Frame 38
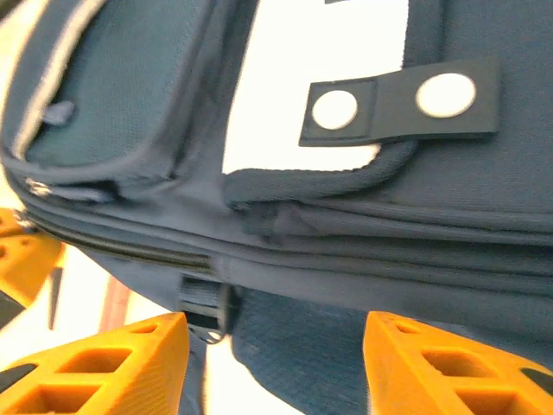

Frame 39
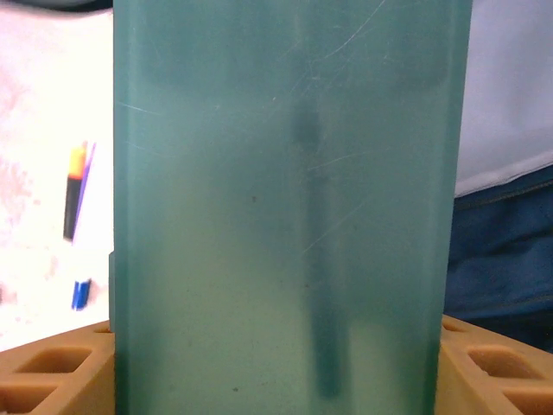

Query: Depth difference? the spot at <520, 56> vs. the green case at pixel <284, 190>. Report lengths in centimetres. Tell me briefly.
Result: Close to 12.1 cm.
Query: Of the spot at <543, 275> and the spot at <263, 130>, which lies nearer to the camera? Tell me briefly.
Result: The spot at <263, 130> is closer to the camera.
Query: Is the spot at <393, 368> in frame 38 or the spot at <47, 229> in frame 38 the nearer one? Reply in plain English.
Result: The spot at <393, 368> in frame 38, by the look of it.
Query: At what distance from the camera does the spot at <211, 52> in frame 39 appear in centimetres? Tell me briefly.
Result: Maybe 6.4 cm.
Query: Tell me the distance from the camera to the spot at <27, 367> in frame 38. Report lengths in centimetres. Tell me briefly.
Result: 6.4 cm.
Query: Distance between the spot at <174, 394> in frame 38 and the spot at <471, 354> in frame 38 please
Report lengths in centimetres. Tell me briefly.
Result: Approximately 6.9 cm.
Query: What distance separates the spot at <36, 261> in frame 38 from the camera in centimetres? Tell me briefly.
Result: That's 18.5 cm.
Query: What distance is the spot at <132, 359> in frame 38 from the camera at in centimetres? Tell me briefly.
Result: 6.7 cm, roughly.
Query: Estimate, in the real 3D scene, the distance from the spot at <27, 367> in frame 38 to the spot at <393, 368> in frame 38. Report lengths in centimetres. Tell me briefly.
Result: Around 7.3 cm, point to point.
